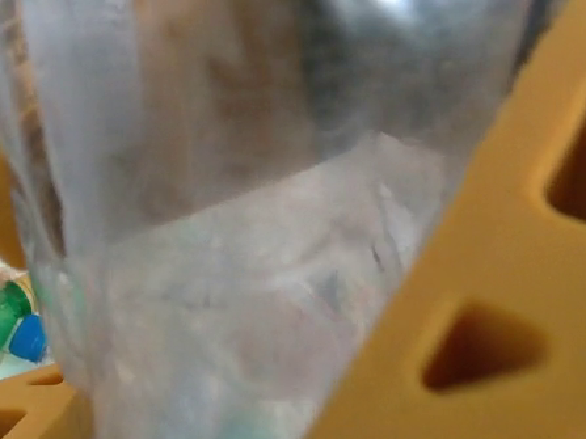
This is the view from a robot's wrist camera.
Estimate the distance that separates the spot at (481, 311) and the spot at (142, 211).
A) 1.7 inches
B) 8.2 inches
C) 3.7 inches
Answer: A
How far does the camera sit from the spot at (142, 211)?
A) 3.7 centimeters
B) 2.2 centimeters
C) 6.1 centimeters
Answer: C
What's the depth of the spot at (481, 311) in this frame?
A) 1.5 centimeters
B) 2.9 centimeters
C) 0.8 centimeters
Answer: B
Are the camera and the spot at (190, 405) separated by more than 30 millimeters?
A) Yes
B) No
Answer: A
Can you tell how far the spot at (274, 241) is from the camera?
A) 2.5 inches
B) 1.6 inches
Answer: A
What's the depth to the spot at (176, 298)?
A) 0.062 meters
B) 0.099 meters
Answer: A
